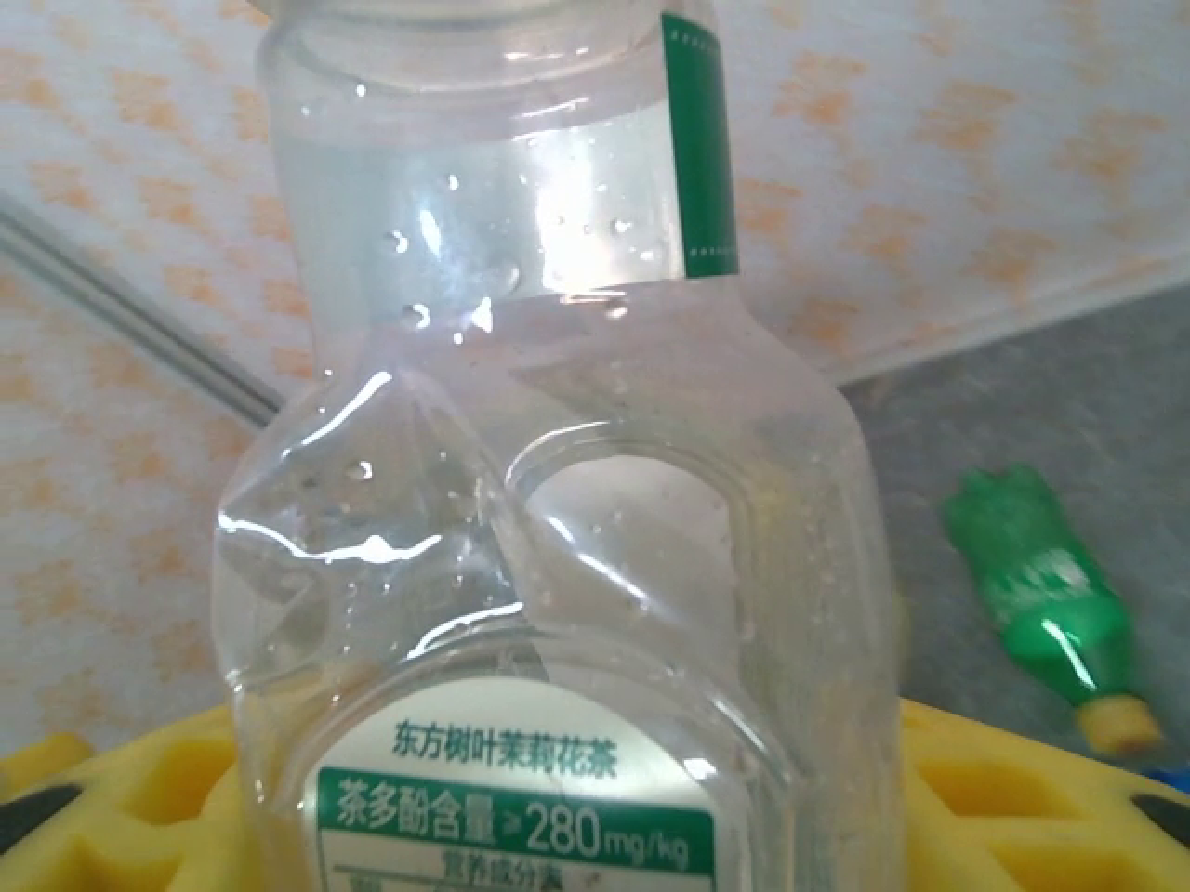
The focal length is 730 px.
Prompt: How wide do my fingers need to spread to hold the green bottle at (1064, 623)?
a: 1.3 cm
b: 2.8 cm
c: 12.6 cm
d: 5.9 cm
Response: d

Prompt: Depth estimate for the green bottle at (1064, 623), please.
a: 36.1 cm
b: 21.5 cm
Response: a

Prompt: Actual length of the green bottle at (1064, 623), please.
a: 16.2 cm
b: 25.8 cm
c: 10.2 cm
Response: a

